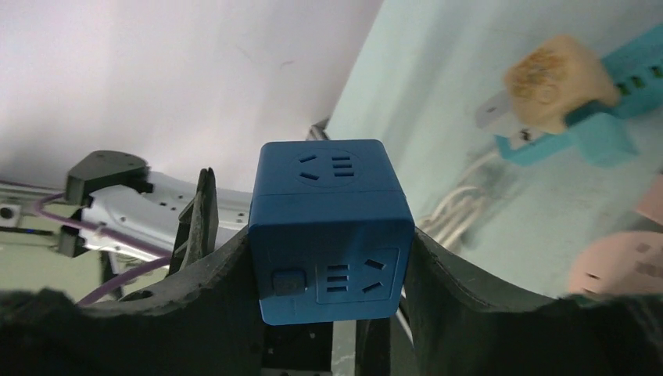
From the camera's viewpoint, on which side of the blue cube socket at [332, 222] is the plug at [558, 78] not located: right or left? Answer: left
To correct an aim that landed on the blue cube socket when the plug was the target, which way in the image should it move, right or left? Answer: right
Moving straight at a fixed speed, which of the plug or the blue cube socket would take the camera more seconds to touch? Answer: the plug
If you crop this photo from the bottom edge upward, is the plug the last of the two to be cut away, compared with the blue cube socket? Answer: yes
